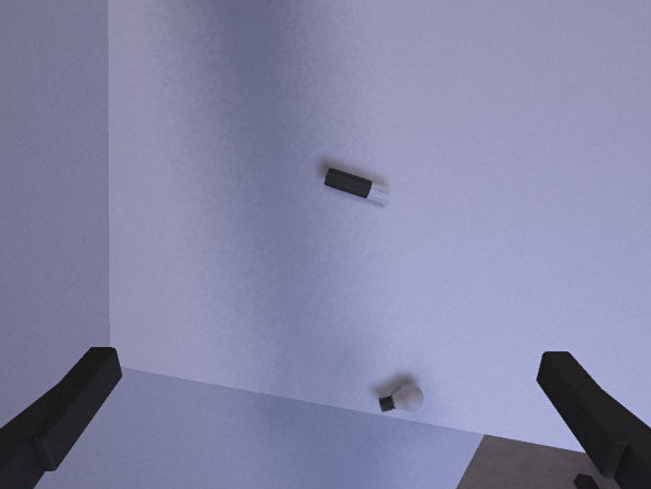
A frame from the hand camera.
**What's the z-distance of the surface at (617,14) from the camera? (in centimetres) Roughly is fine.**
About 27 cm.

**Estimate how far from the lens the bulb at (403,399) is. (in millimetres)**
About 370 mm.

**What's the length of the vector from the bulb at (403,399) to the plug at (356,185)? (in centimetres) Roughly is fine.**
About 20 cm.

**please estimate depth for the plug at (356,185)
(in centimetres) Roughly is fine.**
About 30 cm.

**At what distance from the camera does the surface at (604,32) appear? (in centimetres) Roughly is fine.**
About 27 cm.

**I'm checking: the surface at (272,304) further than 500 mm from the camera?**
No.

